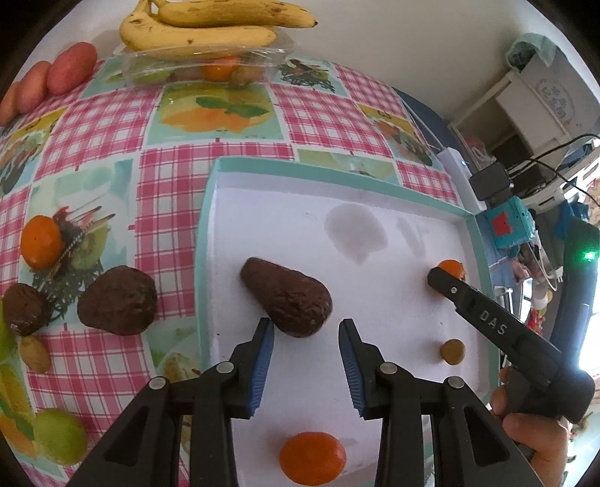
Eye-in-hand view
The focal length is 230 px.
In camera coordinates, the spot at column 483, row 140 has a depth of forty centimetres.
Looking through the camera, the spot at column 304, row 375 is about thirteen centimetres away.
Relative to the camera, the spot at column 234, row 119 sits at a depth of sixteen centimetres.
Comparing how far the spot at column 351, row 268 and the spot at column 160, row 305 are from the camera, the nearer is the spot at column 160, row 305.
